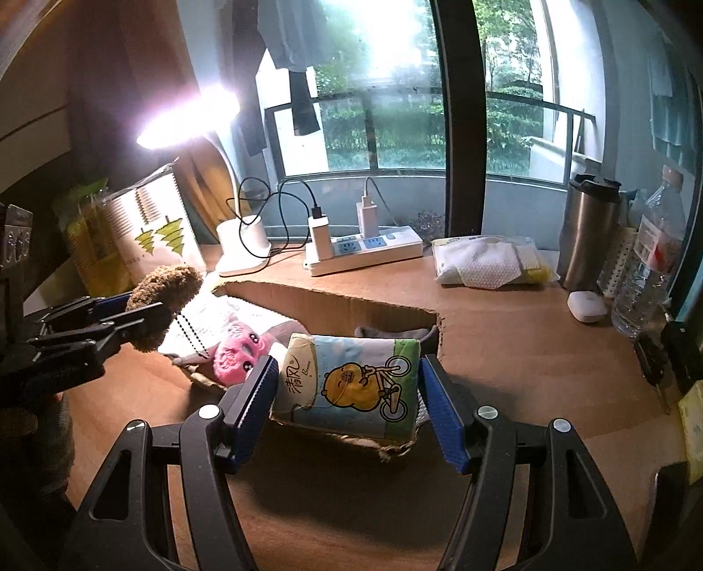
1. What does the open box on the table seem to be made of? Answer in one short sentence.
It seems to be made of brown cardboard.
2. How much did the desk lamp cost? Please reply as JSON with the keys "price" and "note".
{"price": null, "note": "The photo doesn't show what the lamp cost, so I can't tell."}
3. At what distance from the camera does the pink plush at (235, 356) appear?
0.243 metres
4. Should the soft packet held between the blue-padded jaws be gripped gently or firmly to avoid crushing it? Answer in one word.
Gently
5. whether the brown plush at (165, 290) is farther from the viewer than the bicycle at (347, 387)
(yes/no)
yes
